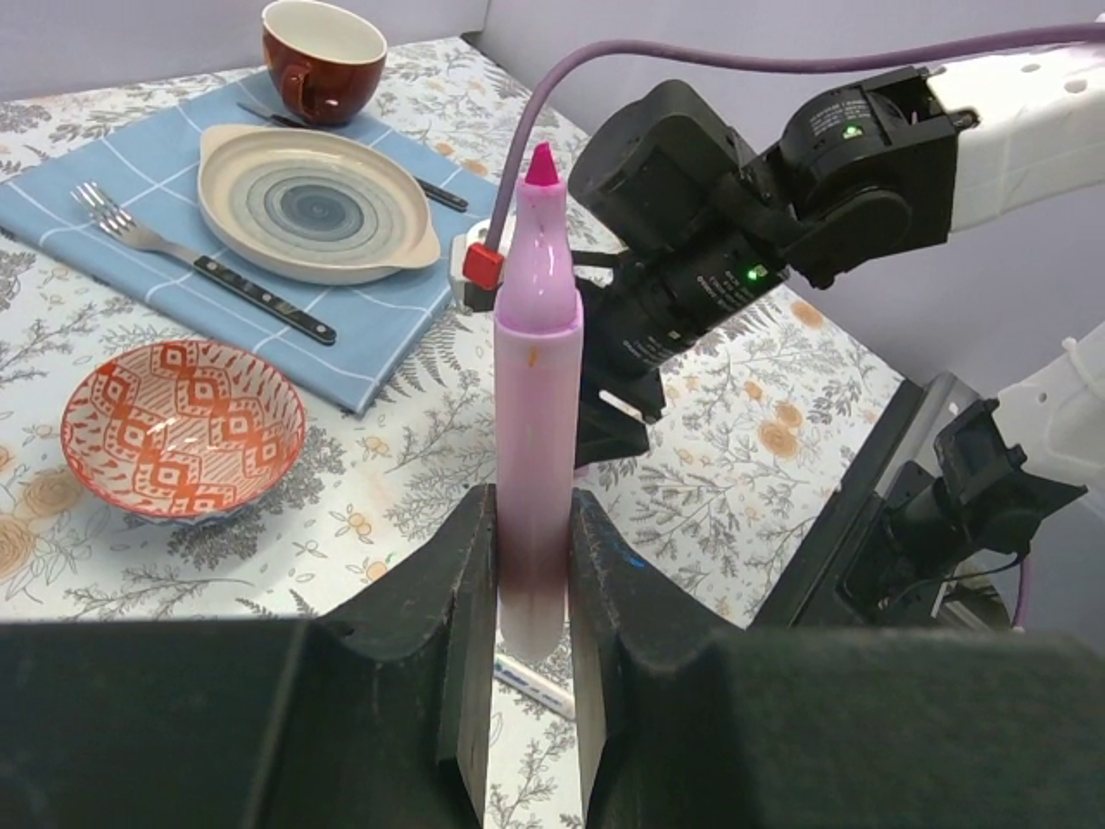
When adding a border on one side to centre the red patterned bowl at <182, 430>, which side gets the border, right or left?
left

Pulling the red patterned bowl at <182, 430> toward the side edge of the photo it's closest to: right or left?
left

